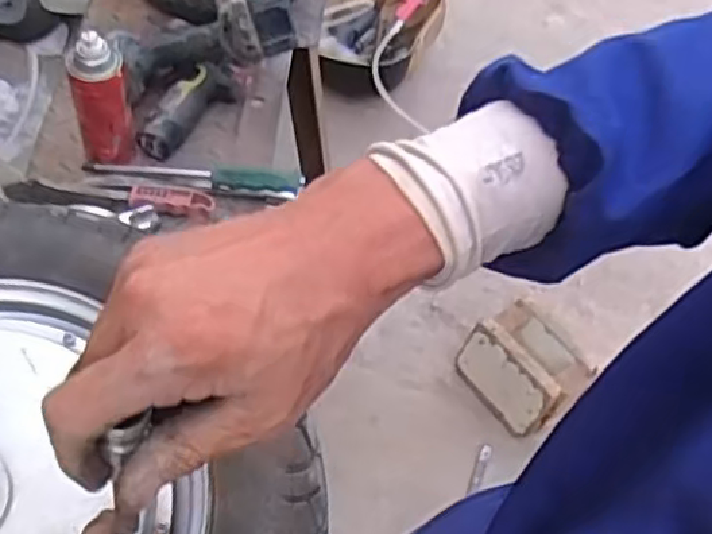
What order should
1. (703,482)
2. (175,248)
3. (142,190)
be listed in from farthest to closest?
(142,190), (175,248), (703,482)

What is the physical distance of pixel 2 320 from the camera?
0.493 metres

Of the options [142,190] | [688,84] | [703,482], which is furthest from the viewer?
[142,190]

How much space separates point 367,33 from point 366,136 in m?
0.347

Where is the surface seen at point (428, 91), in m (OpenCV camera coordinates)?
(0.183, -0.455, 2.217)

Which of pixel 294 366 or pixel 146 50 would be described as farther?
pixel 146 50

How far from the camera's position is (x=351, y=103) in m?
2.219

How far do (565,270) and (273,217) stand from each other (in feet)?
0.449

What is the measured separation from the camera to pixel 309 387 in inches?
12.25

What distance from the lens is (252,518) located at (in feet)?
1.465

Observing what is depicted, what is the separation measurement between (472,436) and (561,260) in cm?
138.2

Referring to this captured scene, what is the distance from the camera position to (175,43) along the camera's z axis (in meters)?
1.011

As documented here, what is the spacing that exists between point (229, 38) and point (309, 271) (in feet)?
2.477

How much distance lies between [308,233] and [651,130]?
148 millimetres

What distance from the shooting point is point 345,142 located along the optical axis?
2.282 metres

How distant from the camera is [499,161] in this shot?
345mm

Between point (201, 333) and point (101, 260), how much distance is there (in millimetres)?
252

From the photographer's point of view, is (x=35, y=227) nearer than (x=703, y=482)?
No

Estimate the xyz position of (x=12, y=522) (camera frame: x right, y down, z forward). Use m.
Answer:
(-0.183, 0.136, 0.427)

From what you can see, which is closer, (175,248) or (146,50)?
(175,248)

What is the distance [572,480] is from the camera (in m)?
0.341

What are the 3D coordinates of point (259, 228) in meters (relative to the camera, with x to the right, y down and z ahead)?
(-0.038, -0.015, 0.322)

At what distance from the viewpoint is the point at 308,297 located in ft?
1.004
